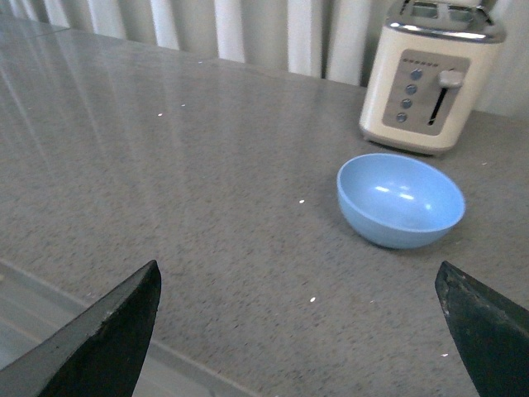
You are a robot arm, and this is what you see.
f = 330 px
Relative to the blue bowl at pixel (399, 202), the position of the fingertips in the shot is lower.
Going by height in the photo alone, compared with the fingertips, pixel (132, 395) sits lower.
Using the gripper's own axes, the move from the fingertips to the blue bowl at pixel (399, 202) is 6.3 inches to the right, 5.3 inches down and 10.9 inches forward.
